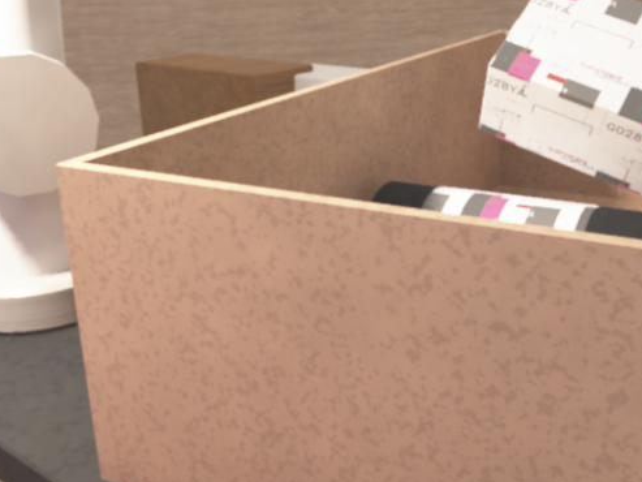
In this image, which is closer: the spot at (94, 189) or the box at (627, 91)?
Answer:
spot at (94, 189)
need distance the box at (627, 91) to the spot at (215, 222)
Measure in centimetres.
Answer:
29.5
Measure the spot at (94, 189) to the spot at (51, 255), straight line. Measure in centimetres.
Answer:
26.9
What is the true 3D distance from the spot at (42, 89) to the spot at (490, 207) in centimetres?
Answer:
31.6
